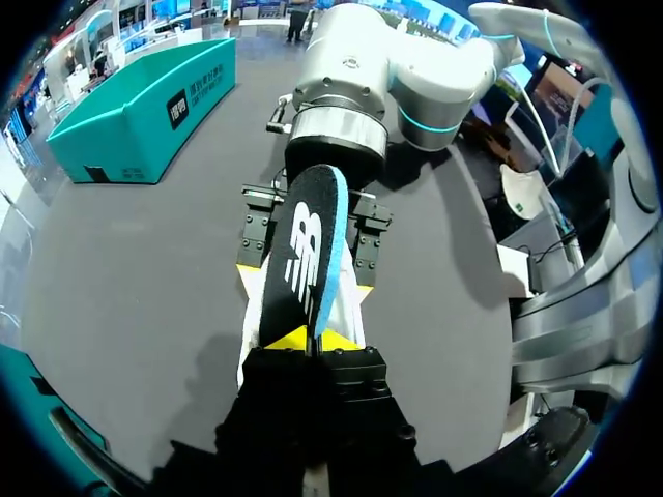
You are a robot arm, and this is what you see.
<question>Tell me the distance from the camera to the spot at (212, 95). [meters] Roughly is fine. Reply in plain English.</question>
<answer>The camera is 0.33 m from the spot at (212, 95).</answer>
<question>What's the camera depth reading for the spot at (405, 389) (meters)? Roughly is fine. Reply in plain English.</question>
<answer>Estimated at 0.20 m.</answer>
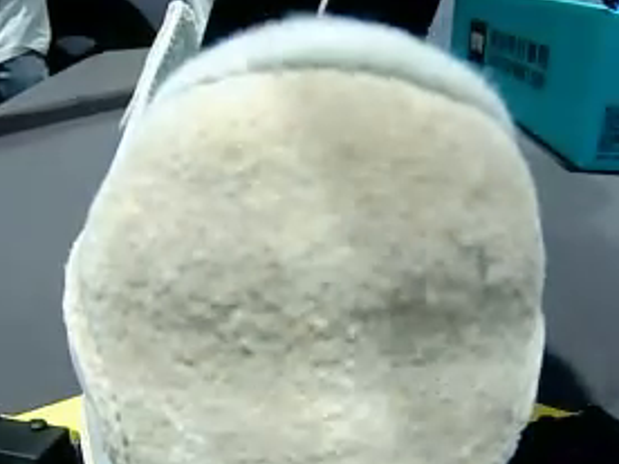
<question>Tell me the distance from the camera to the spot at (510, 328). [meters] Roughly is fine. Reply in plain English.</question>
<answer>The camera is 0.06 m from the spot at (510, 328).</answer>
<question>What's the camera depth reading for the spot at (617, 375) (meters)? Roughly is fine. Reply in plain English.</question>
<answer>Estimated at 0.16 m.</answer>
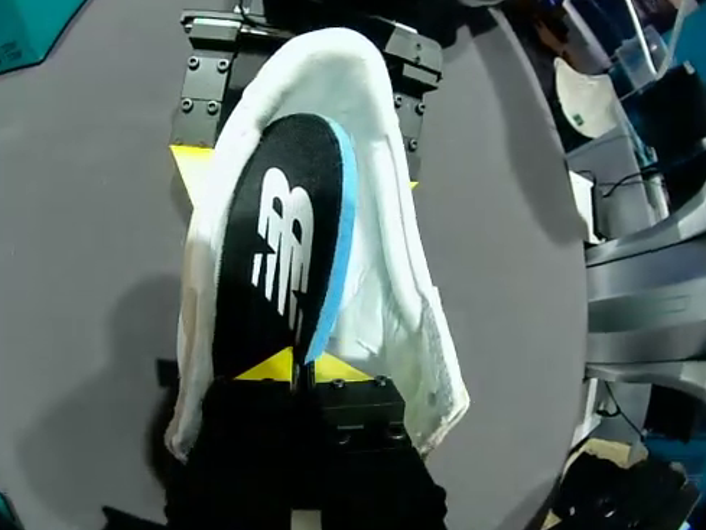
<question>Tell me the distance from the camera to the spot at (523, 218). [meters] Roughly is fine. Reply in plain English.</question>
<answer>The camera is 0.27 m from the spot at (523, 218).</answer>
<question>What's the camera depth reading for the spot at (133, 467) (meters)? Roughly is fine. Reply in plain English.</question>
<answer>Estimated at 0.12 m.</answer>
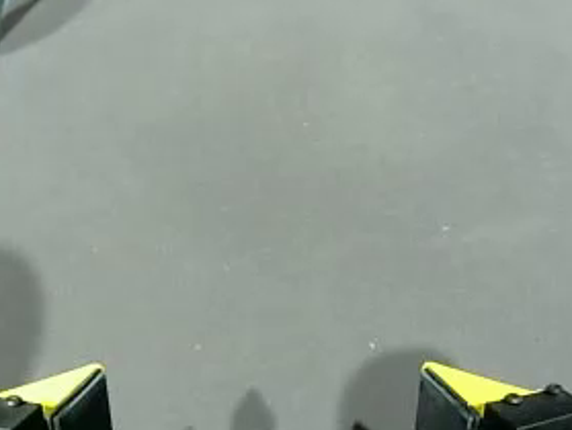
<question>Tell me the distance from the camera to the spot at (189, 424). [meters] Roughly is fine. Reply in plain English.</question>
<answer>The camera is 0.22 m from the spot at (189, 424).</answer>
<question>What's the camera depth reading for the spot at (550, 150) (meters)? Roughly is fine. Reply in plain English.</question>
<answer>Estimated at 0.28 m.</answer>
